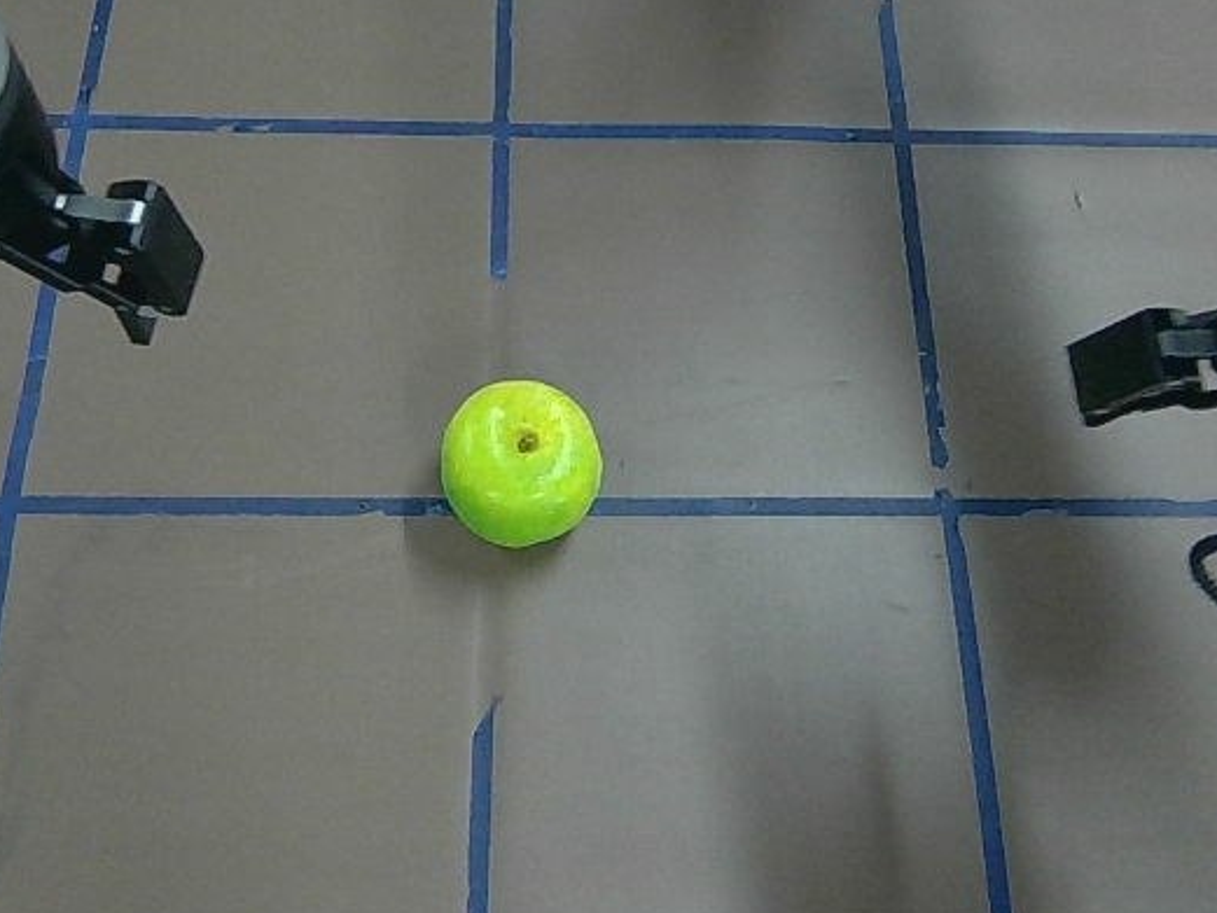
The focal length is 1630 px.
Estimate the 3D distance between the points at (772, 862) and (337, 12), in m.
0.558
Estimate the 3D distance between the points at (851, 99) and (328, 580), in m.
0.422
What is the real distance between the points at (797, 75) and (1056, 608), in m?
0.354
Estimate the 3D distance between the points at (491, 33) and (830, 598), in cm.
40.1
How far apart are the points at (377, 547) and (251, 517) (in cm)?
6.7
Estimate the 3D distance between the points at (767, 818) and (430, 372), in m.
0.293
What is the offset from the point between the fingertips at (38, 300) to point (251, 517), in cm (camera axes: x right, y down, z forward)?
5.0, 11.6, 16.6
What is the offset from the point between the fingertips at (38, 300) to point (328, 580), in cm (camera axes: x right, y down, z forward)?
9.1, 14.6, 15.6
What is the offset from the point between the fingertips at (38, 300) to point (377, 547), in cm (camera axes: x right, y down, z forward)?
11.5, 13.1, 16.4
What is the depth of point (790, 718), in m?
0.802
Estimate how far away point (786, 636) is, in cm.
82.7
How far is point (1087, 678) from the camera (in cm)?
82.4
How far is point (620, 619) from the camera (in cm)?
82.8
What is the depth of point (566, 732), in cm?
79.8
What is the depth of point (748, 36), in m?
1.016
